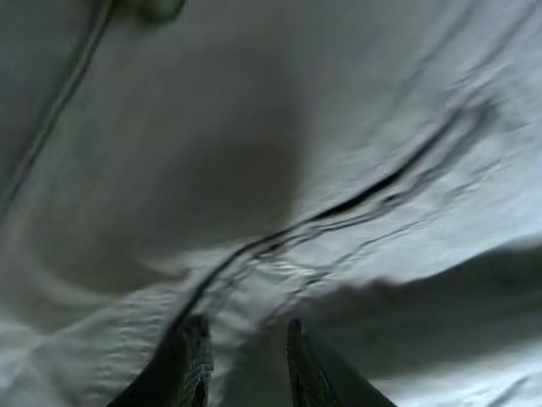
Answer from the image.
How far does the camera sit from the grey cloth at pixel x=226, y=170? (Unit: centimeters) Answer in JSON.
=> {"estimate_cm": 10}
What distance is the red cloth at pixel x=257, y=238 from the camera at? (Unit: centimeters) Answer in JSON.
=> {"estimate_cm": null}
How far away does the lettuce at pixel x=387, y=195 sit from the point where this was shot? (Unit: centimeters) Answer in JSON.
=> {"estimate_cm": null}
What's the distance between the spot at pixel x=483, y=100 and the spot at pixel x=220, y=76? (Unit: centimeters) Answer in JSON.
=> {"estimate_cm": 7}
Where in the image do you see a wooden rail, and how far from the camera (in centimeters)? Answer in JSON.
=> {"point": null, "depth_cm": null}
